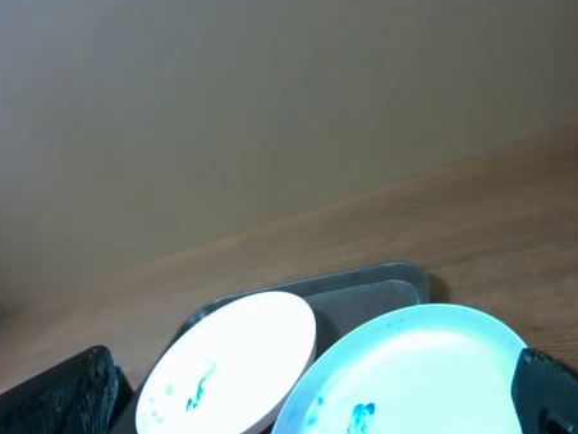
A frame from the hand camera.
**my fingertips and the overhanging plate located at (421, 375): how far apart?**
22.4 cm

